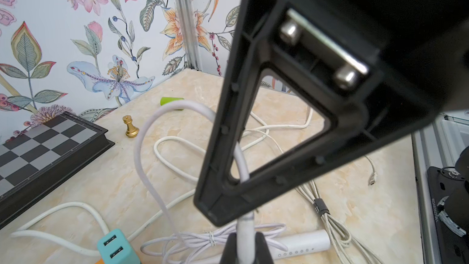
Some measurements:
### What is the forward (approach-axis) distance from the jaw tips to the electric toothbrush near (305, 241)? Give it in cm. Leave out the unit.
11.9

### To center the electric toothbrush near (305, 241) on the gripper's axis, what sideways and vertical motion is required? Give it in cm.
7.9 to the right; 16.4 down

